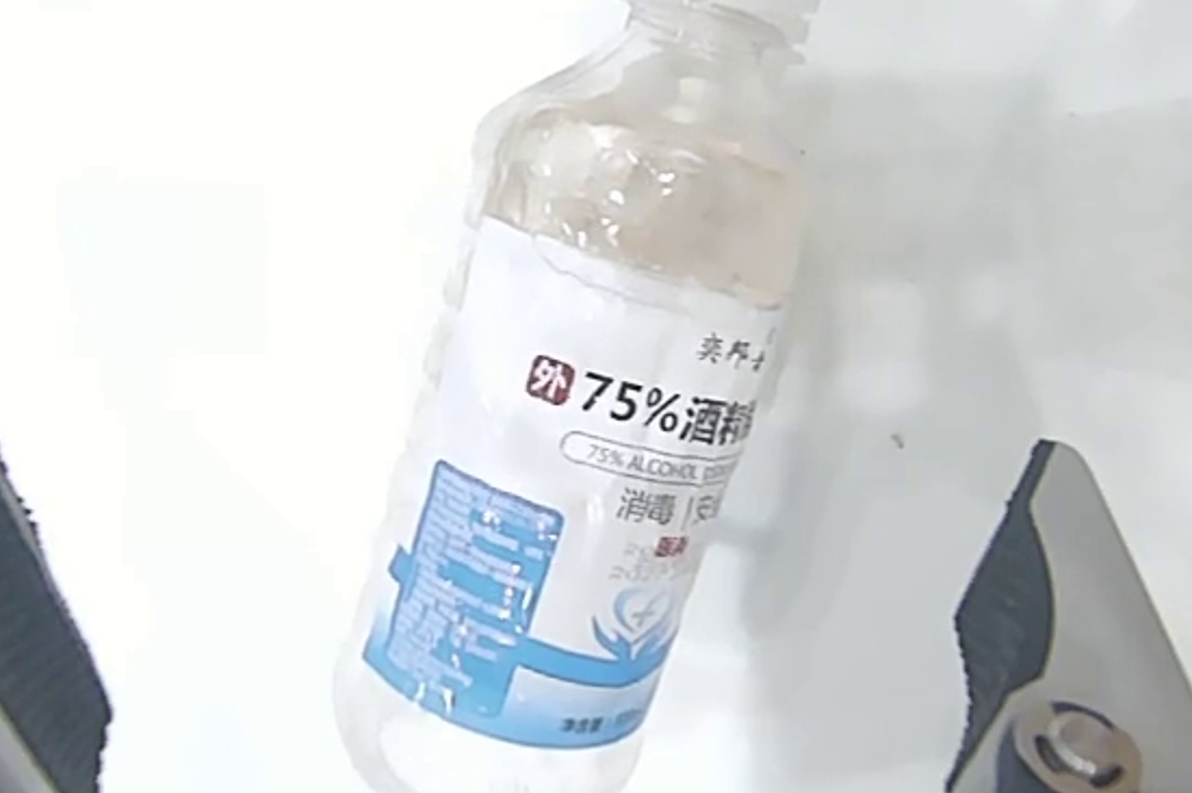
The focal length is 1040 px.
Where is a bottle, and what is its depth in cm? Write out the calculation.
Pixel: (603, 347)
Edge pixels: (444, 319), (761, 402)
Apparent size = sqrt((761 - 444)^2 + (402 - 319)^2) = 328 px
Actual size ≈ 5.7 cm
Distance = focal length * actual size / apparent size = 1040 * 5.7 / 328 = 18.1 cm
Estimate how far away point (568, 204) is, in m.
0.167
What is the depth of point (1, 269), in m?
0.254
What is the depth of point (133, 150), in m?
0.240
